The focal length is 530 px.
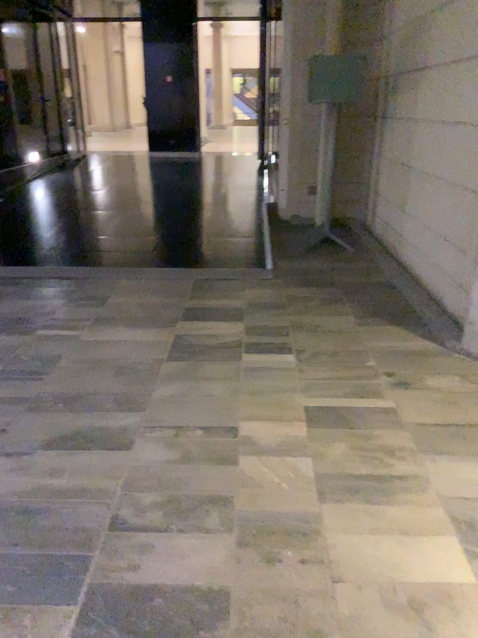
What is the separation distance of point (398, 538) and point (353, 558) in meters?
0.19

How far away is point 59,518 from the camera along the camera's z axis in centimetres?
188

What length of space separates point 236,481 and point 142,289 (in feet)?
8.08

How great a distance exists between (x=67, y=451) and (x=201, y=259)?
2.93 m

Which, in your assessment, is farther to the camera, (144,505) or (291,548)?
(144,505)

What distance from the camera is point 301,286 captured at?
169 inches

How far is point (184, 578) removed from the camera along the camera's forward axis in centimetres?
165

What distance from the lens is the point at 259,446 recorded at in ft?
7.52

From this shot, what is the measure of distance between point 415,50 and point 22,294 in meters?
3.78

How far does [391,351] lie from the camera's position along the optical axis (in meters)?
3.16

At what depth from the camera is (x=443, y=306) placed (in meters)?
3.78

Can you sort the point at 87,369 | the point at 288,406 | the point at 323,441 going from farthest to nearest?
1. the point at 87,369
2. the point at 288,406
3. the point at 323,441

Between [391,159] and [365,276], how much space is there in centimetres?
126

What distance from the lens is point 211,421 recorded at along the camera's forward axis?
248 centimetres

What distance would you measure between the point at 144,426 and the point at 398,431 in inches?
45.3

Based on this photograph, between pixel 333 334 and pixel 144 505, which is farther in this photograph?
pixel 333 334

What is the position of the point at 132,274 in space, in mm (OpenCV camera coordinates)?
(-933, -333, 4660)

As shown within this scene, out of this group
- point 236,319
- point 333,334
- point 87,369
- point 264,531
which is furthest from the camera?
point 236,319

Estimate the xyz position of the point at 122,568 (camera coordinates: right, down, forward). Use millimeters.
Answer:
(-368, 811, 1678)

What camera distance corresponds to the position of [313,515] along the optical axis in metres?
1.89

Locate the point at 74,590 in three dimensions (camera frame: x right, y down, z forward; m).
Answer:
(-0.49, 0.84, 1.60)

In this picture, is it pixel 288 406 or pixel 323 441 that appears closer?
pixel 323 441

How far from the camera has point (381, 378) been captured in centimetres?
284
